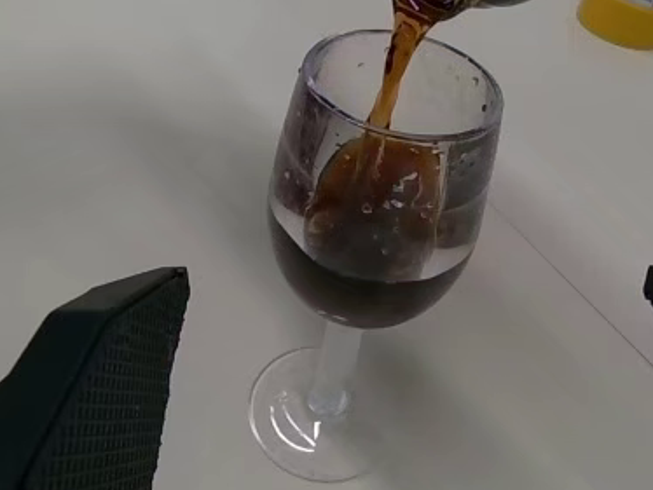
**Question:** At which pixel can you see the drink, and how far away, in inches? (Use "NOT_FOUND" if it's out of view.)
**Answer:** [374, 241], 7.7 inches

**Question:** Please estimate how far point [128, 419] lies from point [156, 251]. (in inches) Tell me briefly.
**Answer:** Roughly 11.4 inches.

